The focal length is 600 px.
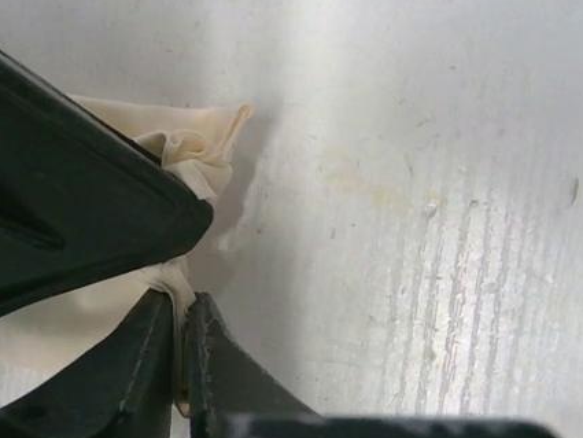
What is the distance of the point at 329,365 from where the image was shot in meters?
0.16

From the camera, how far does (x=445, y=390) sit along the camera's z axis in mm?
156

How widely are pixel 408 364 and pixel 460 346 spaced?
0.044ft

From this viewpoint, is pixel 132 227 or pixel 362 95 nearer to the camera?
pixel 132 227

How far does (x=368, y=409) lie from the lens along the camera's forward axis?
0.16 meters

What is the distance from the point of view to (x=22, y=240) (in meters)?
0.10

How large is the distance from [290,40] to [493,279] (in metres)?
0.08

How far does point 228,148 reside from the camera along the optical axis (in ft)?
0.49

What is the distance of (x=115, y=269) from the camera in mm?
116

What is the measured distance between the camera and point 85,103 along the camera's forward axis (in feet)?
0.50

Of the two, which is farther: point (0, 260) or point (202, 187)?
point (202, 187)

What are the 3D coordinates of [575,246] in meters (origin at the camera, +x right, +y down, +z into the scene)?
(0.067, 0.007, 0.154)

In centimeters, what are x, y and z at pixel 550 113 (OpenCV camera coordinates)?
(6.1, -2.5, 15.3)

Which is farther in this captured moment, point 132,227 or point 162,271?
point 162,271

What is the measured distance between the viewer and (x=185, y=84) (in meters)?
0.15

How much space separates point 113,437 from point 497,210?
0.12 m

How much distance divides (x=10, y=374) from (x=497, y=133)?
0.15 meters

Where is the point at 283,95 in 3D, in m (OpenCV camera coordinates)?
(-0.003, -0.032, 0.154)

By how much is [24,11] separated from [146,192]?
82 millimetres

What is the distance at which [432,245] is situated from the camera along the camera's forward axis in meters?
0.15

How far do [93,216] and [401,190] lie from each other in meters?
0.08
